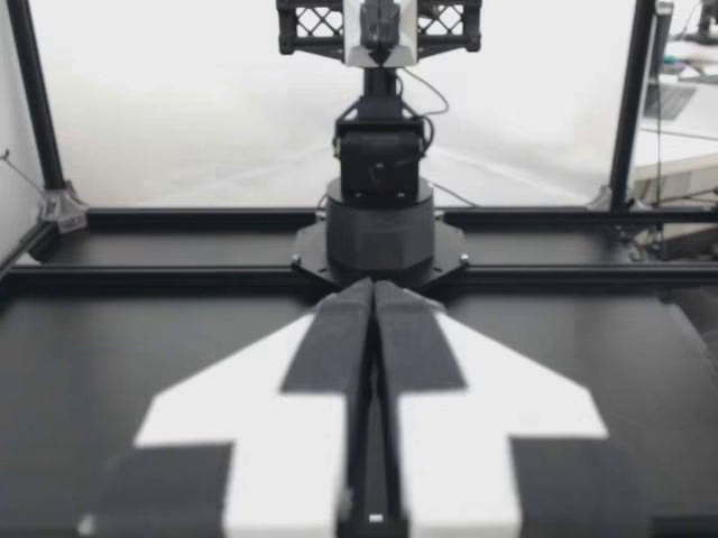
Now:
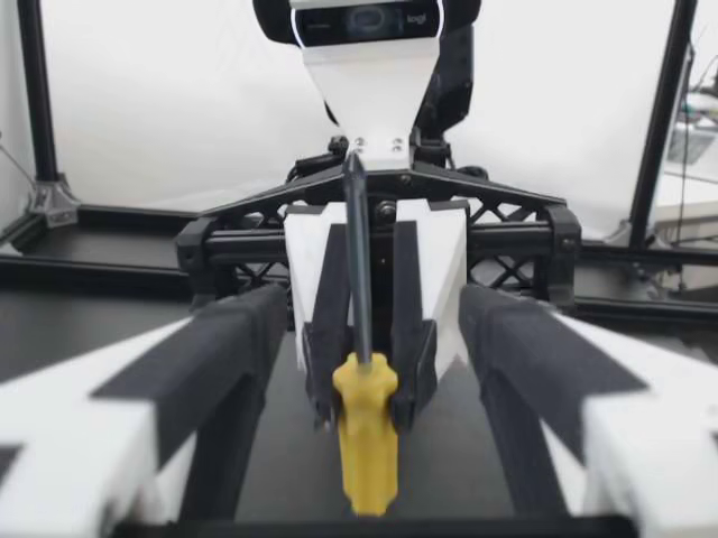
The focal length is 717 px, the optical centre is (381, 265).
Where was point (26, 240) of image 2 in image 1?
[41, 248]
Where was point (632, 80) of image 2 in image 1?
[604, 51]
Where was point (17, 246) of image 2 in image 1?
[34, 254]
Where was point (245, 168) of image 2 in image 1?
[241, 161]
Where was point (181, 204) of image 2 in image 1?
[184, 199]
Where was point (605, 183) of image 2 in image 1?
[585, 150]
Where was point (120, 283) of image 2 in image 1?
[134, 283]
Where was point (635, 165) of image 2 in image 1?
[613, 132]
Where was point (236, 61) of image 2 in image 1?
[223, 59]
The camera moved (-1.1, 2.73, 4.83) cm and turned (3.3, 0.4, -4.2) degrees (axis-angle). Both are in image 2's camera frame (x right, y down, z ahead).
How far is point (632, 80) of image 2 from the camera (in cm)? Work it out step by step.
Match in image 1: (604, 51)
Lens distortion: small
Without the rotation = (604, 51) rotated by (-3.3, -0.4, 4.2) degrees = (609, 112)
Disparity in y = 112 - 80 = 32 px
Pixels from centre = 112 - 265 = -153 px
Depth = (focal length * move down - pixels from centre * move ahead) / disparity = (717 * 2.73 - (-153) * 4.83) / 32 = (1957.41 - (-738.99)) / 32 = 2696.4 / 32 = 84.3 cm
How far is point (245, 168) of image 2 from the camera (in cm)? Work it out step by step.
Match in image 1: (241, 161)
Lens distortion: small
Without the rotation = (241, 161) rotated by (-3.3, -0.4, 4.2) degrees = (243, 193)
Disparity in y = 193 - 168 = 25 px
Pixels from centre = 193 - 265 = -72 px
Depth = (focal length * move down - pixels from centre * move ahead) / disparity = (717 * 2.73 - (-72) * 4.83) / 25 = (1957.41 - (-347.76)) / 25 = 2305.17 / 25 = 92.2 cm
